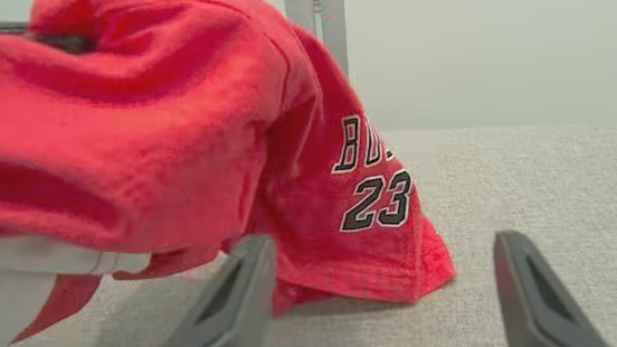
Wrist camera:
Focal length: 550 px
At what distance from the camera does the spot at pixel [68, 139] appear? The camera is 14.3 centimetres from the spot at pixel [68, 139].
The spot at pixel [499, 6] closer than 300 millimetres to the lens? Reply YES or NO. NO
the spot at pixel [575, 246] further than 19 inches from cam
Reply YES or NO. NO
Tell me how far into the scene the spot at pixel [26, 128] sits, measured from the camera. Maybe 14.3 centimetres.
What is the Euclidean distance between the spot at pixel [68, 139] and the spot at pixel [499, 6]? Just about 67.5 centimetres.
